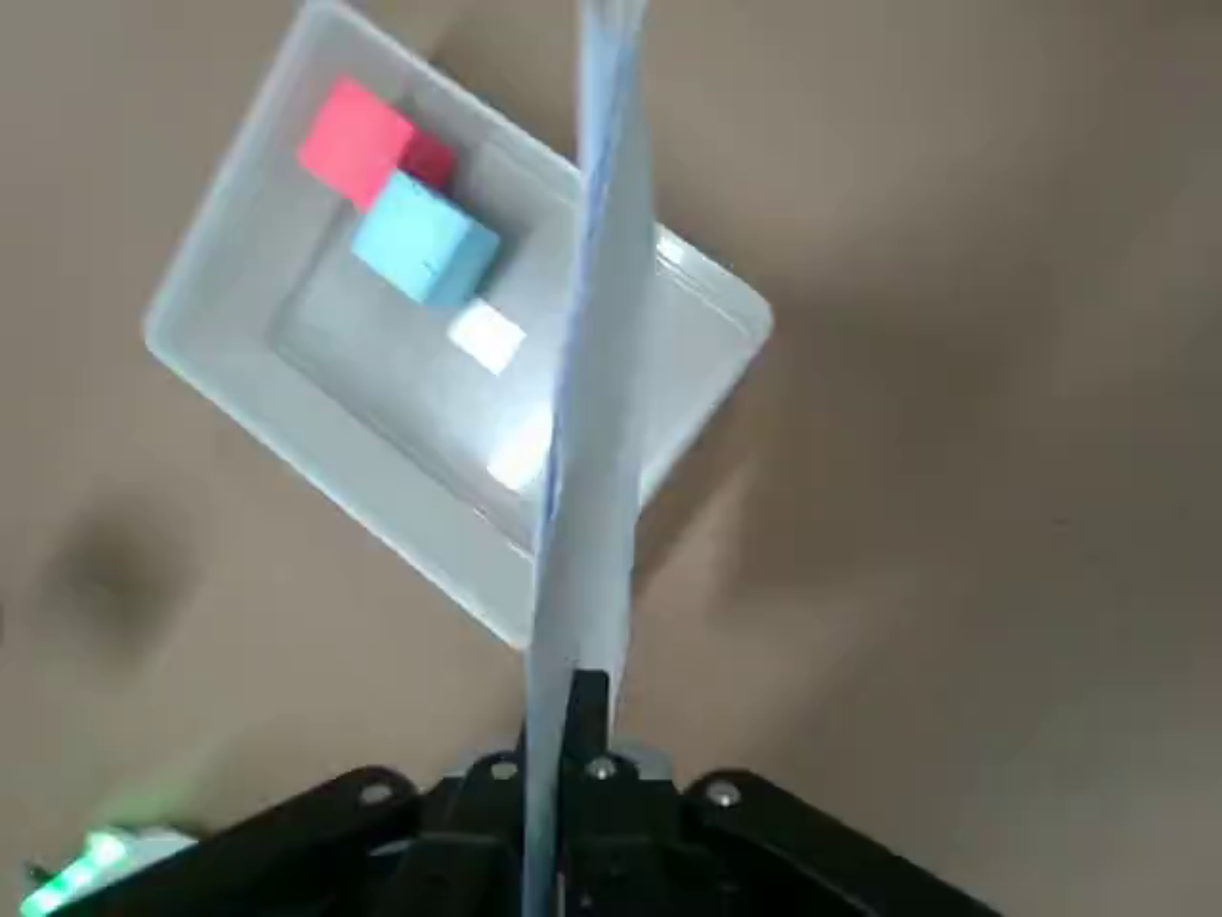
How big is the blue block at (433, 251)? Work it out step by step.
Physical size ≈ 8.1 cm
Edge pixels: (371, 209), (478, 282)
Size in the image = √((478 - 371)² + (282 - 209)²) = 130 px
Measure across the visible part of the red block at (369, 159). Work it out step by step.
Physical size ≈ 6.1 cm
Edge pixels: (344, 195), (401, 116)
Size in the image = √((401 - 344)² + (195 - 116)²) = 97 px
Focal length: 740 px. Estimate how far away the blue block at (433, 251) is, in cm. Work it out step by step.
Distance from the camera = focal length × physical size / size in the image = 740 × 8.1 / 130 = 46.1 cm
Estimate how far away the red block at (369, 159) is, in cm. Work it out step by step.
Distance from the camera = focal length × physical size / size in the image = 740 × 6.1 / 97 = 46.5 cm
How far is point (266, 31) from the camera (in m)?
0.535
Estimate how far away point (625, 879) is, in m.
0.078
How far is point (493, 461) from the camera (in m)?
0.529
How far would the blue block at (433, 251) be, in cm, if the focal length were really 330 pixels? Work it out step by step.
Distance from the camera = focal length × physical size / size in the image = 330 × 8.1 / 130 = 20.6 cm
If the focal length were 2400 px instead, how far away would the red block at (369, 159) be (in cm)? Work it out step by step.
Distance from the camera = focal length × physical size / size in the image = 2400 × 6.1 / 97 = 150.9 cm
